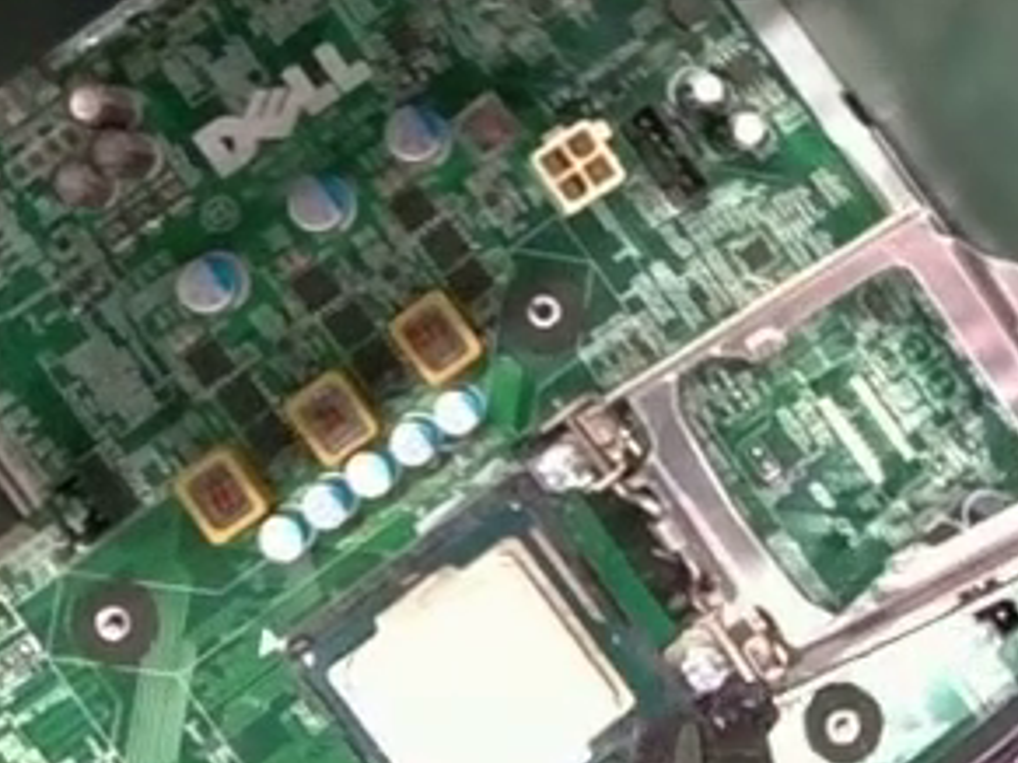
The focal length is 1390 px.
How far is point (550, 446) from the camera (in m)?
0.201
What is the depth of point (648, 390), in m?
0.194
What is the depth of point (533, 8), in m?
0.205
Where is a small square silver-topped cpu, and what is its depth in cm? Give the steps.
Pixel: (481, 691)
Edge pixels: (388, 760), (578, 622)
Apparent span = sqrt((578 - 388)^2 + (760 - 622)^2) = 235 px
True span ≈ 3.3 cm
Depth = focal length * true span / apparent span = 1390 * 3.3 / 235 = 19.5 cm
